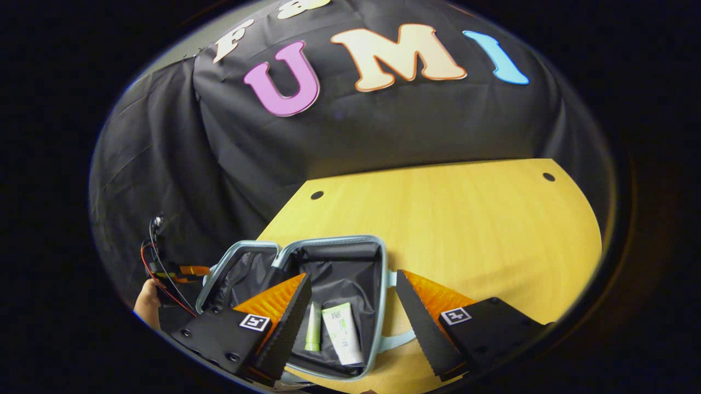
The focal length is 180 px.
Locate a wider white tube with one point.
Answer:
(342, 335)

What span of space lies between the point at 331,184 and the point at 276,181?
0.283 meters

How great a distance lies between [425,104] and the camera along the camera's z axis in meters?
0.422

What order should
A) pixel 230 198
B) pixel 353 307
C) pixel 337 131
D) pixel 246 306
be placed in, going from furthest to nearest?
1. pixel 230 198
2. pixel 337 131
3. pixel 353 307
4. pixel 246 306

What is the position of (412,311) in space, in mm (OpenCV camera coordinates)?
(41, 83, 90)

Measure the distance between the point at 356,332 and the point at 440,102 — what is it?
2.250 feet

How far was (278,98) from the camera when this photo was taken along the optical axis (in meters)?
0.477

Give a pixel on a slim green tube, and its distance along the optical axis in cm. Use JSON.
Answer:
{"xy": [312, 329], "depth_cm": 22.7}

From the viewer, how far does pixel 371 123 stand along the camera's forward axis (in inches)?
20.02

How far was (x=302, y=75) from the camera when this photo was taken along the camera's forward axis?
1.327ft

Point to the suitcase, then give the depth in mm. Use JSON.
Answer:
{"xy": [328, 241], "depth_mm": 340}

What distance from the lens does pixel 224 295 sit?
0.303m

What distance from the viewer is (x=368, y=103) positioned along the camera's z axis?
460mm

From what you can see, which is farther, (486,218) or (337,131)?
(337,131)

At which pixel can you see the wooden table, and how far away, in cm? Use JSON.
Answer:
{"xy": [448, 219], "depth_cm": 37.7}

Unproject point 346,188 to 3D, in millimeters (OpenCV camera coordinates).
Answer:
(-17, -54, 630)

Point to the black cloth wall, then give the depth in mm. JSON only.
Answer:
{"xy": [356, 137], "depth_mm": 553}

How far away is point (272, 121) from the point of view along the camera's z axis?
54.8 centimetres

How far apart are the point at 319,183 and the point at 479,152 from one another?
0.651 m

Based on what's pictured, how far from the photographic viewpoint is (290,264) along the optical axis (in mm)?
348

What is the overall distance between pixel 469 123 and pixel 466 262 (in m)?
0.477

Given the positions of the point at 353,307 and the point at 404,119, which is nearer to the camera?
the point at 353,307
